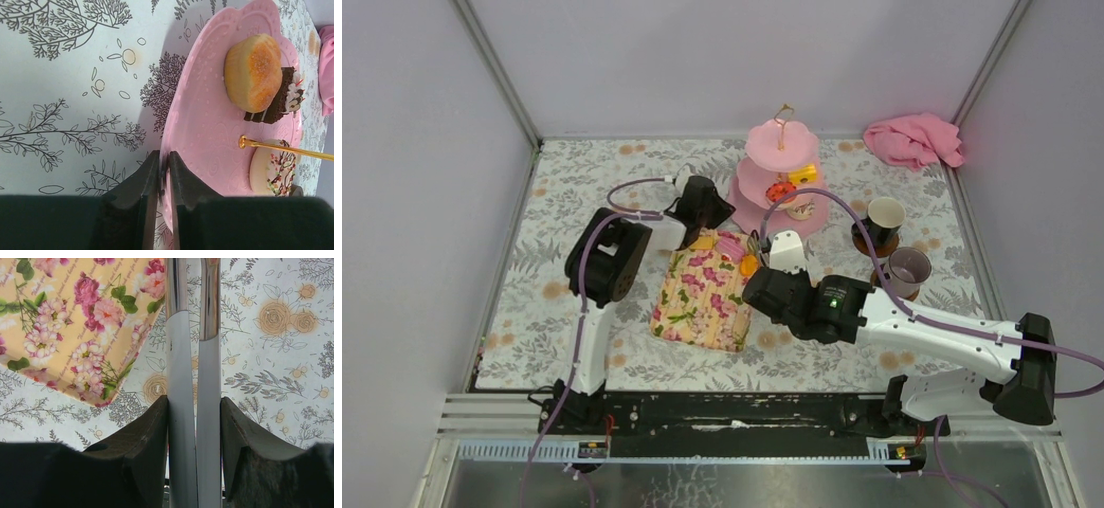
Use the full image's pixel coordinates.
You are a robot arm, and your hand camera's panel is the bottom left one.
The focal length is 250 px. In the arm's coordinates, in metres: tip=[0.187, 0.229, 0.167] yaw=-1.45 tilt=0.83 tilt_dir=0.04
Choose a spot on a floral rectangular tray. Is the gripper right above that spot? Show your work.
Floral rectangular tray: at (53, 306)
Going straight down, the gripper lands at: (195, 402)
Gap right in the image ≈ -0.152 m
Gap up in the image ≈ 0.089 m
Image right, in the arm's axes = (cos(yaw), sin(yaw)) = (cos(-1.45), sin(-1.45)) = (0.121, -0.993)
Image up, in the arm's axes = (-sin(yaw), cos(yaw)) = (0.993, 0.121)
Move = gap right · image right + gap up · image up = -0.152 · (0.121, -0.993) + 0.089 · (0.993, 0.121) = (0.070, 0.162) m
New position = tip + move = (0.187, 0.229) + (0.070, 0.162) = (0.257, 0.391) m
Distance to move = √(0.070² + 0.162²) = 0.176 m
Lined up (within 0.02 m)? 0.176 ≥ 0.02, so no
